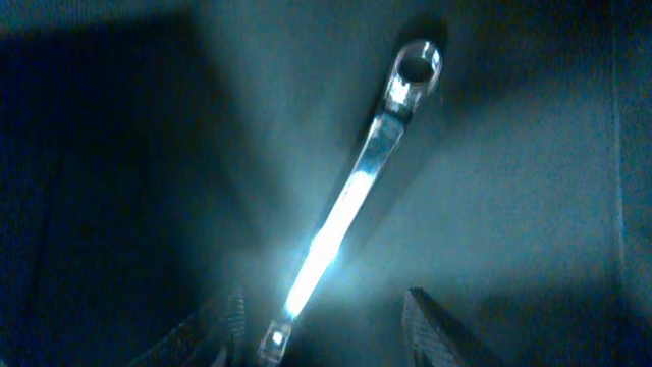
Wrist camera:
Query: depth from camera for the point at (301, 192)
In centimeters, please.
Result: About 13.8 centimeters.
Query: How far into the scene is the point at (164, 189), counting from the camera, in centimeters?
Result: About 14.4 centimeters.
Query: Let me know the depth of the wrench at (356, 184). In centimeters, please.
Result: About 12.3 centimeters.
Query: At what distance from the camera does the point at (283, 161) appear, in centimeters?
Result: About 13.4 centimeters.
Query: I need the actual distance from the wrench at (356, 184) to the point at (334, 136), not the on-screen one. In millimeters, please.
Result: About 20 millimeters.
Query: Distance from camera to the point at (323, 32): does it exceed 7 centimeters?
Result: Yes.
